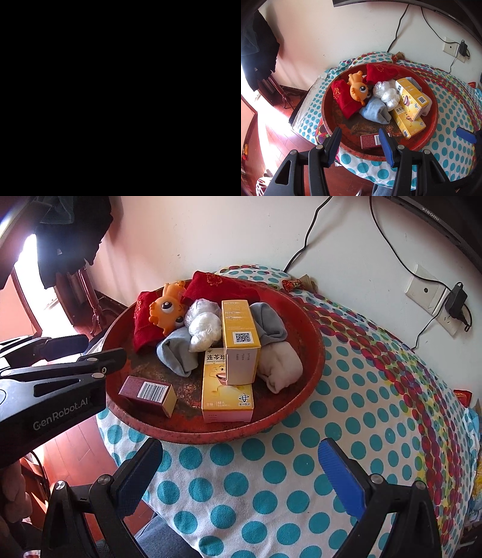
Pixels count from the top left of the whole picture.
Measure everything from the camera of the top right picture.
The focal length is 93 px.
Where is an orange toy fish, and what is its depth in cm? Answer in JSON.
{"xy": [358, 90], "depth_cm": 20.6}
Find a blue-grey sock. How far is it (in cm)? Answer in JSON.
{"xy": [373, 111], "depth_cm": 19.2}
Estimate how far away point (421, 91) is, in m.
0.200
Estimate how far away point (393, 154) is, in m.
0.068
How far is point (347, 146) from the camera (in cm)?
16.0
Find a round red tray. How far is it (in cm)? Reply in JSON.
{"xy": [434, 119], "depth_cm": 17.0}
